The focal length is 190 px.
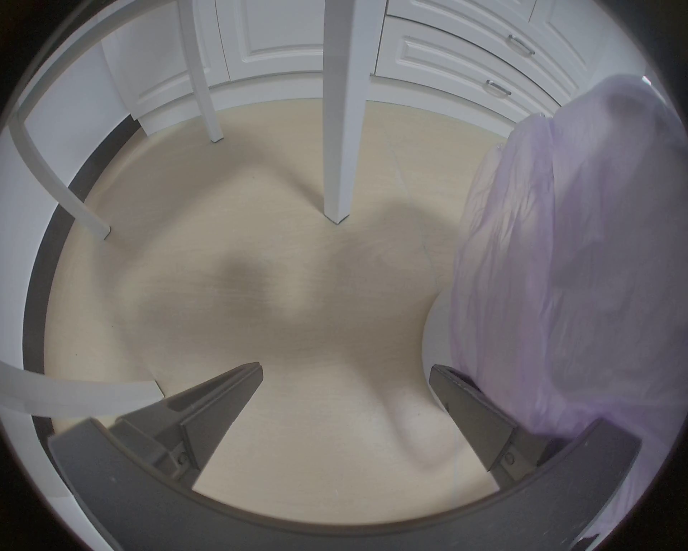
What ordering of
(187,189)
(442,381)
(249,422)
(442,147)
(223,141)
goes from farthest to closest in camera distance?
1. (442,147)
2. (223,141)
3. (187,189)
4. (249,422)
5. (442,381)

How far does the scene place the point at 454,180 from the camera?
11.96 inches

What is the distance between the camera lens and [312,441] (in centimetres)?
14.6

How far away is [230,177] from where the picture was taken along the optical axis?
266 millimetres

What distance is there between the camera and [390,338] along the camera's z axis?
0.191 meters

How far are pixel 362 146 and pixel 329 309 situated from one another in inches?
12.54

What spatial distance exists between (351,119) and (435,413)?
11.53 inches

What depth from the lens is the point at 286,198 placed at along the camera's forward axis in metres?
0.252

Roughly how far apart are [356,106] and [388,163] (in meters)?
0.222

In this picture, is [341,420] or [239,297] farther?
[239,297]

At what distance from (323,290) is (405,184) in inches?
8.95

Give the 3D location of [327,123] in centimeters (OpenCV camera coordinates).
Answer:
(-1.3, -12.6, 12.7)

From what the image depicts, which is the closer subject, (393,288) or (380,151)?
(393,288)

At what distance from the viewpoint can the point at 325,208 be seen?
229 millimetres

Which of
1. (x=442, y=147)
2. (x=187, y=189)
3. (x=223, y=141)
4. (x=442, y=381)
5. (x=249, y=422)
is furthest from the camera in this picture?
(x=442, y=147)

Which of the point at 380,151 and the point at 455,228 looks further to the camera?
the point at 380,151

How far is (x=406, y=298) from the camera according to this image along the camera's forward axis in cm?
20.9

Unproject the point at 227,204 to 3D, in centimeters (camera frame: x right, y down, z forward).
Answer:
(-17.5, -10.9, 24.3)

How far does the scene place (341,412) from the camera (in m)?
0.160

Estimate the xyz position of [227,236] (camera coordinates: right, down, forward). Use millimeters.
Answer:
(-156, -54, 222)

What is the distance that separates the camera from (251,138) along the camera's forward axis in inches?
12.47

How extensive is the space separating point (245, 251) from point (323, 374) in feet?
0.560

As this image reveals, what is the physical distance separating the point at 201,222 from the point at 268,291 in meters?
0.163
